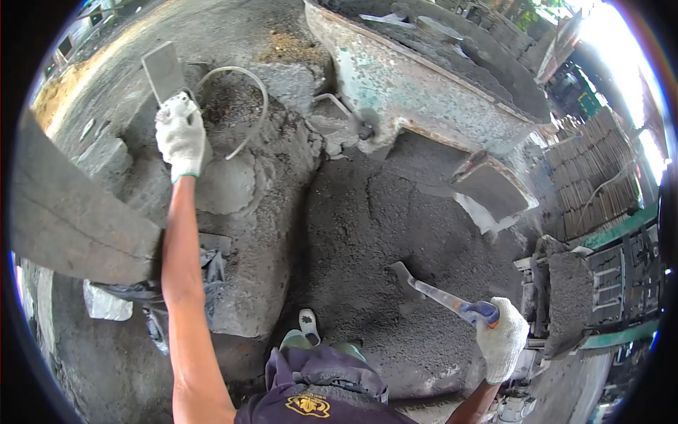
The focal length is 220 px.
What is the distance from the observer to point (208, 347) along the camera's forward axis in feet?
0.612

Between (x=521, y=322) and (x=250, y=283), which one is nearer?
(x=521, y=322)

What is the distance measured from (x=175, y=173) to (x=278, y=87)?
0.555 m

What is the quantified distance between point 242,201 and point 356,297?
31.81 inches

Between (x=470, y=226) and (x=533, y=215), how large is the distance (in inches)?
53.93

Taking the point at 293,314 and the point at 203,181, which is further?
the point at 293,314

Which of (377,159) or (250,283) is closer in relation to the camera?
(250,283)

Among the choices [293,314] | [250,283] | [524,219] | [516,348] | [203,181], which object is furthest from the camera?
[524,219]

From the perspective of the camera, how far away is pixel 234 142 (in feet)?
2.016

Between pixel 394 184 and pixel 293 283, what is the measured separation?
76.3 cm

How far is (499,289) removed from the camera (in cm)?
136.1

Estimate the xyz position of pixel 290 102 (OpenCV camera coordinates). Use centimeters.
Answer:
(-20.9, -44.4, 75.1)

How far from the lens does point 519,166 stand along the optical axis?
6.037 feet

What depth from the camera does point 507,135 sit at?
25.92 inches

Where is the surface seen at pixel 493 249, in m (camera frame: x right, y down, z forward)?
(1.218, 0.273, 1.444)

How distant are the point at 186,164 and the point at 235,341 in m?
1.013

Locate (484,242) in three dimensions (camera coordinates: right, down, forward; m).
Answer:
(1.012, 0.197, 1.318)

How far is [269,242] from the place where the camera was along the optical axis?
2.621ft

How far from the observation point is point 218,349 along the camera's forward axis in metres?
0.826

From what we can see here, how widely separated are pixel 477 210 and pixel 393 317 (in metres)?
0.841

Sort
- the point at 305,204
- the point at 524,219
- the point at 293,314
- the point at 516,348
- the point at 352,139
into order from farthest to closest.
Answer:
the point at 524,219 > the point at 293,314 > the point at 305,204 > the point at 352,139 > the point at 516,348

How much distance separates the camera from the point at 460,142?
2.418 feet

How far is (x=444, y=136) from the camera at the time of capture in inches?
28.69
